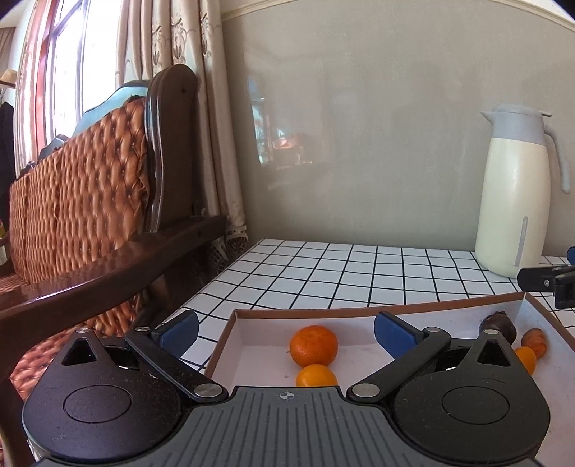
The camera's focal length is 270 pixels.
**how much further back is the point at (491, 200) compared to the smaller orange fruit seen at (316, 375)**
About 5.4 in

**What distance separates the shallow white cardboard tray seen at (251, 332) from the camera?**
About 9.8 in

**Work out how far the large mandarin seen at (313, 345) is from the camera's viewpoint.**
About 8.6 in

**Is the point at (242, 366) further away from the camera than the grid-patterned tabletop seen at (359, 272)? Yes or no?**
No

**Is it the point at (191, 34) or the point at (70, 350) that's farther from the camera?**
The point at (191, 34)

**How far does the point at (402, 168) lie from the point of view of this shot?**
About 18.5 in

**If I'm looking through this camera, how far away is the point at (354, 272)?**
About 16.2 in

